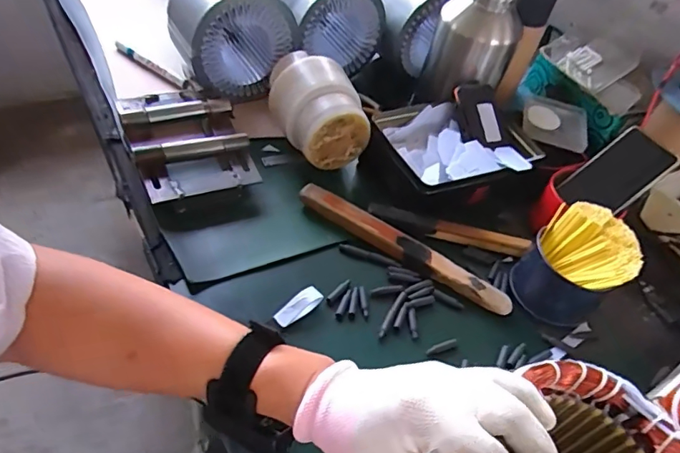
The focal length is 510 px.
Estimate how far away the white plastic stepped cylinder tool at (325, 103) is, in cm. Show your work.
Opposite edges: (284, 56), (352, 161)
Physical size parallel to the image plane ≈ 16.5 cm
Size in the image = √((352 − 284)² + (161 − 56)²) = 125 px
Distance from the camera = focal length × physical size / size in the image = 510 × 16.5 / 125 = 67.3 cm
